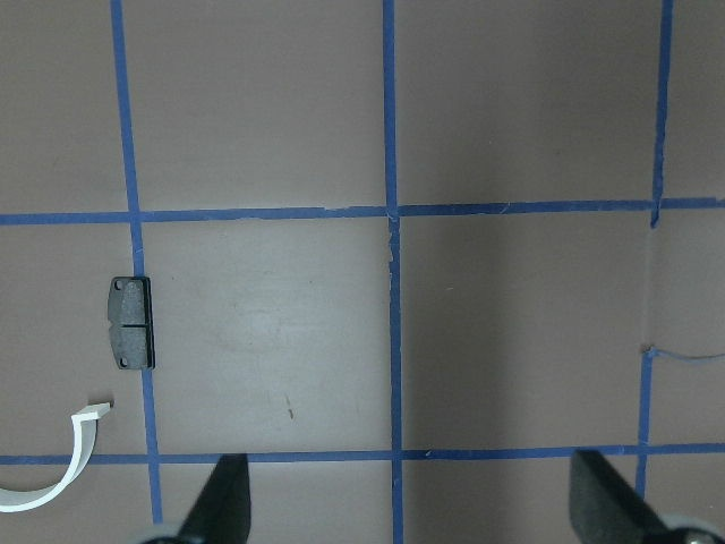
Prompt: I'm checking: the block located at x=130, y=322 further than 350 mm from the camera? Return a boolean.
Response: True

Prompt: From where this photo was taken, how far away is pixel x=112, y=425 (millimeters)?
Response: 519 mm.

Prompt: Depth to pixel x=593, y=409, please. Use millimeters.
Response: 512 mm.

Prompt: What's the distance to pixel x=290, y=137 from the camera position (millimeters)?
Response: 480 mm.

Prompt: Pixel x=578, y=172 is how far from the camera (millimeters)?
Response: 481 mm.

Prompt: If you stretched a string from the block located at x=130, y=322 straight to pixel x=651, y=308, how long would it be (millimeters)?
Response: 493 mm.

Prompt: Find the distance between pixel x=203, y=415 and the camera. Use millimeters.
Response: 517 mm.

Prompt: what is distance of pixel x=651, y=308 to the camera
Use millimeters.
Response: 498 mm.

